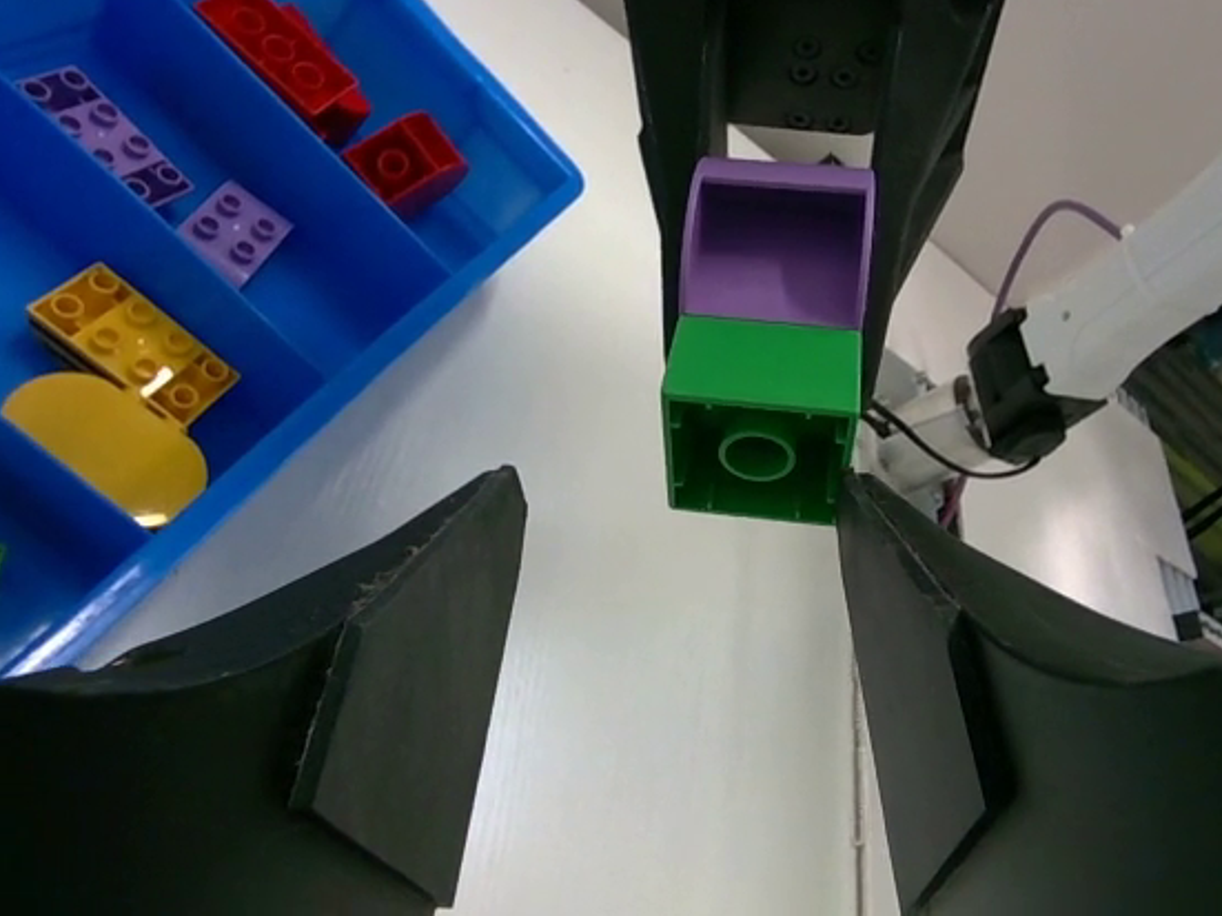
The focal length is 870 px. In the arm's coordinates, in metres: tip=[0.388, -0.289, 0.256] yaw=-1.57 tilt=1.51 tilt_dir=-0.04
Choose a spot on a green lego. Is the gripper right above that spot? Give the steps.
Green lego: at (761, 435)
Spot straight below the gripper: (676, 493)
Error right in the picture: about 0.003 m
Error up in the picture: about 0.003 m
Picture right, in the arm's axes = (cos(yaw), sin(yaw)) = (cos(-1.57), sin(-1.57)) = (0.001, -1.000)
Picture up, in the arm's axes = (-sin(yaw), cos(yaw)) = (1.000, 0.001)
Move = error right * picture right + error up * picture up = 0.003 * (0.001, -1.000) + 0.003 * (1.000, 0.001) = (0.003, -0.003) m
New position = tip + move = (0.388, -0.289) + (0.003, -0.003) = (0.391, -0.292) m
Distance to move = sqrt(0.003^2 + (-0.003)^2) = 0.004 m
Lined up (within 0.02 m)? 0.004 < 0.02, so yes
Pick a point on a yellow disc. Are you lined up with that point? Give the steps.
Yellow disc: at (96, 455)
Spot straight below the gripper: (676, 493)
Error right in the picture: about -0.083 m
Error up in the picture: about 0.073 m
Picture right, in the arm's axes = (cos(yaw), sin(yaw)) = (cos(-1.57), sin(-1.57)) = (0.001, -1.000)
Picture up, in the arm's axes = (-sin(yaw), cos(yaw)) = (1.000, 0.001)
Move = error right * picture right + error up * picture up = -0.083 * (0.001, -1.000) + 0.073 * (1.000, 0.001) = (0.073, 0.083) m
New position = tip + move = (0.388, -0.289) + (0.073, 0.083) = (0.461, -0.206) m
Distance to move = sqrt(0.073^2 + 0.083^2) = 0.111 m
Lined up (within 0.02 m)? 0.111 >= 0.02, so no
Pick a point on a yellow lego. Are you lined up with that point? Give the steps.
Yellow lego: at (134, 340)
Spot straight below the gripper: (676, 493)
Error right in the picture: about -0.088 m
Error up in the picture: about 0.126 m
Picture right, in the arm's axes = (cos(yaw), sin(yaw)) = (cos(-1.57), sin(-1.57)) = (0.001, -1.000)
Picture up, in the arm's axes = (-sin(yaw), cos(yaw)) = (1.000, 0.001)
Move = error right * picture right + error up * picture up = -0.088 * (0.001, -1.000) + 0.126 * (1.000, 0.001) = (0.126, 0.088) m
New position = tip + move = (0.388, -0.289) + (0.126, 0.088) = (0.514, -0.201) m
Distance to move = sqrt(0.126^2 + 0.088^2) = 0.154 m
Lined up (within 0.02 m)? 0.154 >= 0.02, so no
